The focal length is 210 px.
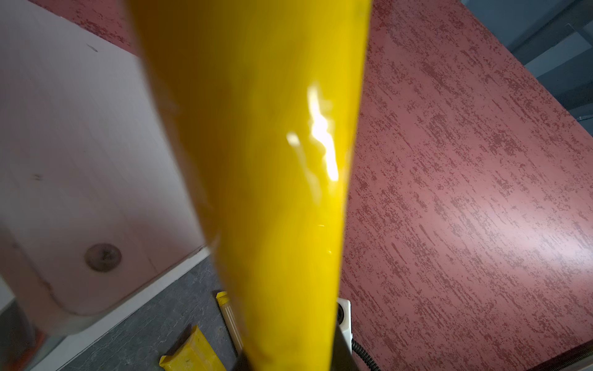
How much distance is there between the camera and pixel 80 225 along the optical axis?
96 millimetres

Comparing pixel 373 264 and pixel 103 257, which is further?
pixel 373 264

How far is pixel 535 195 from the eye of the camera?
0.507 m

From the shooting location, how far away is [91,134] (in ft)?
0.425

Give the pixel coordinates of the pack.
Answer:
[266,161]

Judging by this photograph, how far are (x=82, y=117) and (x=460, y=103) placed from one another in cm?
71.9

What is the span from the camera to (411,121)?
57.3 cm

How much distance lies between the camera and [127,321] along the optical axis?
374 millimetres

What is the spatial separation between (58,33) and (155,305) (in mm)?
445

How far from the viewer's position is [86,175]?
0.365 ft

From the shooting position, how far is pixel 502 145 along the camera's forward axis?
521 millimetres

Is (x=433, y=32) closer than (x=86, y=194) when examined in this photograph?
No

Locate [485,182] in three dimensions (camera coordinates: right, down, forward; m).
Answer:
(0.490, -0.005, 0.532)

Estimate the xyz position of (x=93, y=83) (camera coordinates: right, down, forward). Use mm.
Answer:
(-152, -72, 158)

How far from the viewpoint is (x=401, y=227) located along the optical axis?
1.924 feet

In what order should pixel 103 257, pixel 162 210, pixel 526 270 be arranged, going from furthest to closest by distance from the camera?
pixel 526 270, pixel 162 210, pixel 103 257

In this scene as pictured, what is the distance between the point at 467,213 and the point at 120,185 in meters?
0.701

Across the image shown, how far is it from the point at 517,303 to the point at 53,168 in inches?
33.35
